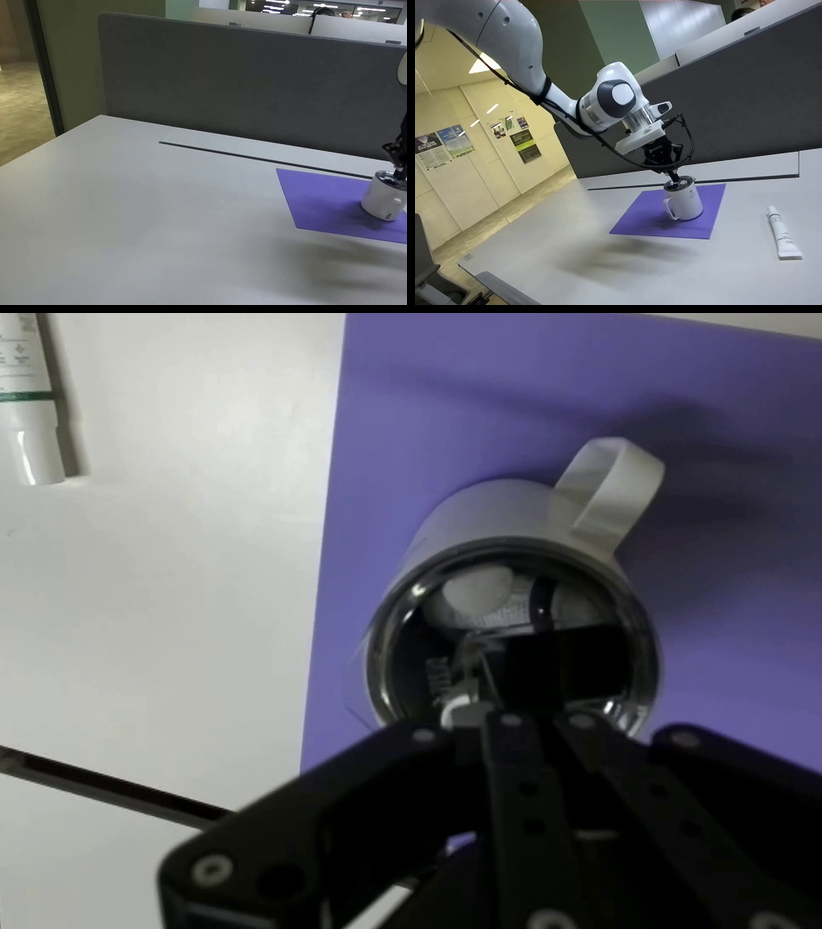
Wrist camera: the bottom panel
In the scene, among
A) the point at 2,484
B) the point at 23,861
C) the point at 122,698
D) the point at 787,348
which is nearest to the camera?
the point at 787,348

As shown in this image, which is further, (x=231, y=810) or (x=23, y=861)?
(x=23, y=861)

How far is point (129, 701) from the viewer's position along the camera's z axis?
0.33 meters

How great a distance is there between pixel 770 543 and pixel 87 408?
0.29 meters

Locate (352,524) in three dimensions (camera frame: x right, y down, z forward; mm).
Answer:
(-26, -42, 273)

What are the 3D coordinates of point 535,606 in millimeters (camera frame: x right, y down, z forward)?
(36, -4, 183)

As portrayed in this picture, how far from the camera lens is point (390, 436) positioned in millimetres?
256

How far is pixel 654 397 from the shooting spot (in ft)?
0.78

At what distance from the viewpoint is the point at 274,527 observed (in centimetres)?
27.9

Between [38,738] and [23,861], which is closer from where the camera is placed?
[38,738]

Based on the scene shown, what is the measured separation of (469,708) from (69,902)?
0.36 meters

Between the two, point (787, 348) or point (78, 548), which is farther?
point (78, 548)

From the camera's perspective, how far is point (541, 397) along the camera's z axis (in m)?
0.24

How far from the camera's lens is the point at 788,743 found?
0.29 m

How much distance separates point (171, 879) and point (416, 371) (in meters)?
0.21

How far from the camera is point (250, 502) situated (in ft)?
0.91

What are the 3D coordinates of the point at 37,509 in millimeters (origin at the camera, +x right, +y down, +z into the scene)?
(-176, -52, 292)

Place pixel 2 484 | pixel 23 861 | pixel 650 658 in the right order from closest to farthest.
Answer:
pixel 650 658, pixel 2 484, pixel 23 861

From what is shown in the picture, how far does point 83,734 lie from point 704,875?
13.43 inches

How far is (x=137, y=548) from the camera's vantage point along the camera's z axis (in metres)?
0.29

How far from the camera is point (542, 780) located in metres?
0.10

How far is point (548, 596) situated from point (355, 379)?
0.13 metres
